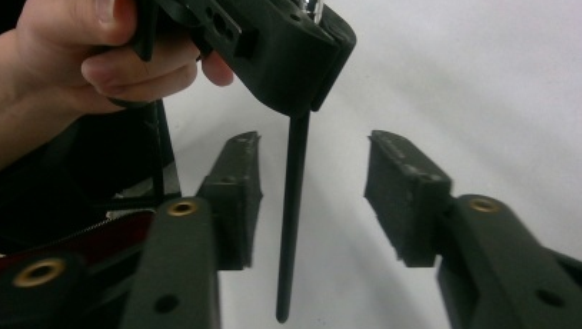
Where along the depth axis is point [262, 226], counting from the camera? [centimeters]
Approximately 20.9 centimeters.

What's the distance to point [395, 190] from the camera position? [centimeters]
Approximately 8.6 centimeters.

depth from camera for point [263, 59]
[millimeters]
Approximately 84 millimeters.

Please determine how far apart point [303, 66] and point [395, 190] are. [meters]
Approximately 0.042 meters.

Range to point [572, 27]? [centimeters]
Approximately 18.2 centimeters.

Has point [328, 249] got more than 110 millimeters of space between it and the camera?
Yep.

